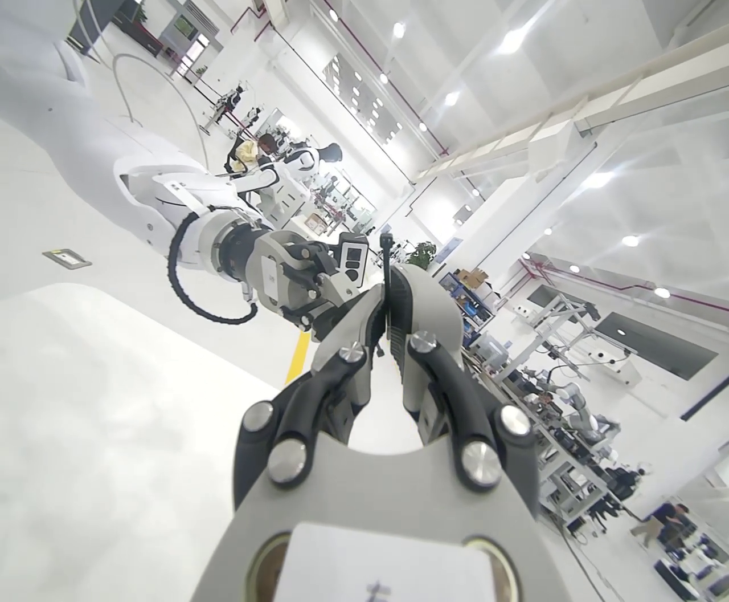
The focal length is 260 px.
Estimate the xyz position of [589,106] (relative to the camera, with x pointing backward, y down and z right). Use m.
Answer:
(-5.390, -3.712, 4.300)

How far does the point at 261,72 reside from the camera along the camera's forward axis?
881.7 cm

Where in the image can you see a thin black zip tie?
(387, 258)

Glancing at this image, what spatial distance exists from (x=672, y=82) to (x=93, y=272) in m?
7.230

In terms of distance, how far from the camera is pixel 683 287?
26.563ft

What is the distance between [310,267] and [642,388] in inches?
530.79

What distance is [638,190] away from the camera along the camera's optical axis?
6.612 meters

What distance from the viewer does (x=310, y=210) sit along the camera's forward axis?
9.713 feet

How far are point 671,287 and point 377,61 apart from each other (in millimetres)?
13057

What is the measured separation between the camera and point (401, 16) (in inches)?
302.52

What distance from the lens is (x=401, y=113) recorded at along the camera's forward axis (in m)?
10.136

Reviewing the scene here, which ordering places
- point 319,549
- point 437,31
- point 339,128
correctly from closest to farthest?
point 319,549
point 437,31
point 339,128

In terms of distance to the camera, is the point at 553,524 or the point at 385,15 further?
the point at 385,15

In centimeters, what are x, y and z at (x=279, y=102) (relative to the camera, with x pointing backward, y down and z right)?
(-913.4, -645.0, -385.5)

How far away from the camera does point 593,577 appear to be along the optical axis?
2798mm

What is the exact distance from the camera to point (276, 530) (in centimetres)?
6.6

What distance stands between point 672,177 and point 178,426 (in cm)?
921.5
